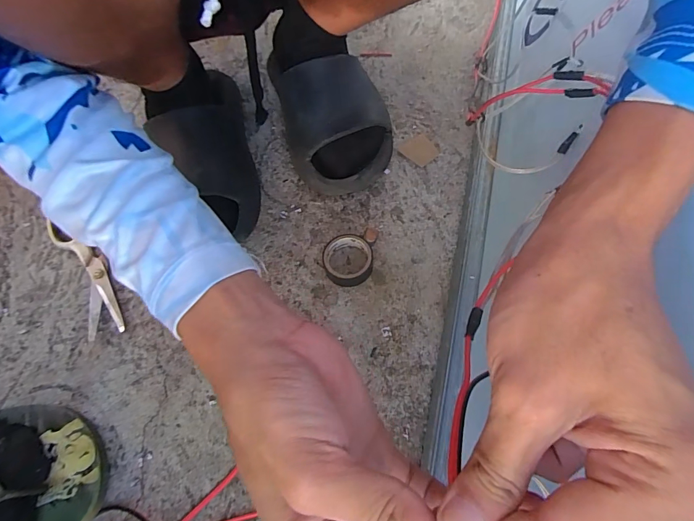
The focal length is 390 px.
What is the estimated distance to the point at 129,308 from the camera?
398 millimetres

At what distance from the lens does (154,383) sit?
363mm

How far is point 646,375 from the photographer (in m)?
0.108

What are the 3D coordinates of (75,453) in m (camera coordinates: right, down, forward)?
(-0.227, 0.161, 0.325)

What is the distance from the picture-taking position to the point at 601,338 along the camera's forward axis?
4.53 inches

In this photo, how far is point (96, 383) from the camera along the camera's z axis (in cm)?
36.6

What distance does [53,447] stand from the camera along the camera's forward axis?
0.329 m

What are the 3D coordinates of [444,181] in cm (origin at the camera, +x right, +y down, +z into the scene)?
(11.3, -9.1, 44.9)

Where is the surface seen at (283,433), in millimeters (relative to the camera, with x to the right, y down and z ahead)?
(-24, 64, 144)

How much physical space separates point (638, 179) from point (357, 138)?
32.6 centimetres

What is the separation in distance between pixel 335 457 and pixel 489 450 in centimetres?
5.3

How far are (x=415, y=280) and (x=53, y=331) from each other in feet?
1.211

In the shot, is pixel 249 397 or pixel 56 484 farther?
pixel 56 484

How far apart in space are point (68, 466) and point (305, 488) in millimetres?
297

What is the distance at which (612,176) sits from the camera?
13.5 cm

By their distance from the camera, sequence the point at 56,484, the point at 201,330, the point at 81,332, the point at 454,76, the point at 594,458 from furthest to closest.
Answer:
the point at 454,76
the point at 81,332
the point at 56,484
the point at 201,330
the point at 594,458

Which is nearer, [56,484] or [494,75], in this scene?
[56,484]

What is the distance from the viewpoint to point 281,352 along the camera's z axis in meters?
0.172

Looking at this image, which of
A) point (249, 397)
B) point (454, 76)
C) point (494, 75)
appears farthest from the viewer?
point (454, 76)

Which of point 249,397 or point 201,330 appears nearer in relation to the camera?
point 249,397

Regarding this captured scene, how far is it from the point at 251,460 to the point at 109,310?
319 millimetres

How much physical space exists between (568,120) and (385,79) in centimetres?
28.5

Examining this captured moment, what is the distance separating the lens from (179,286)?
194mm
